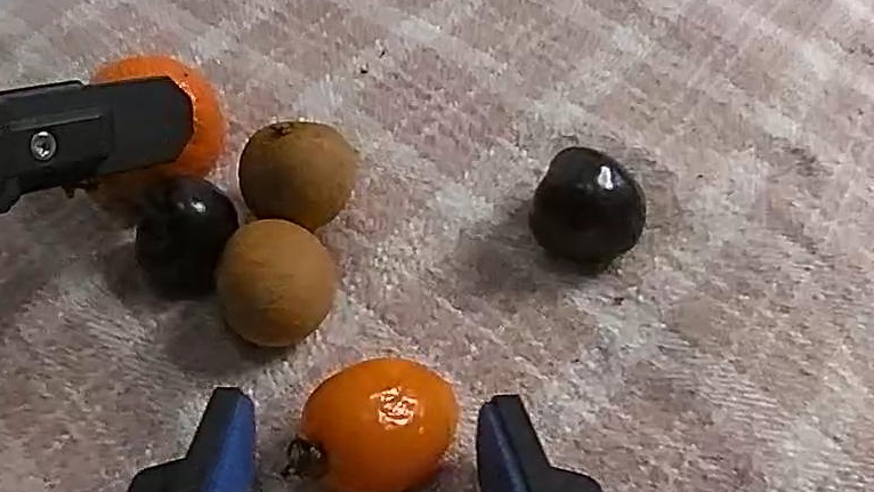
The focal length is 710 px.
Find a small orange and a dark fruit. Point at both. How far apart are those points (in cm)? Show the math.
Small orange: at (375, 427), depth ≈ 11.5 cm
Dark fruit: at (584, 206), depth ≈ 14.2 cm
Difference in the image plane ≈ 5.9 cm
Depth difference = 14.2 - 11.5 = 2.7 cm
Total distance = √(difference in the image plane² + depth difference²) = √(5.9² + 2.7²) = 6.5 cm
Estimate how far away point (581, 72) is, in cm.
18.2
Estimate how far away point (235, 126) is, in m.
0.183
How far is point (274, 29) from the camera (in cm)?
20.5
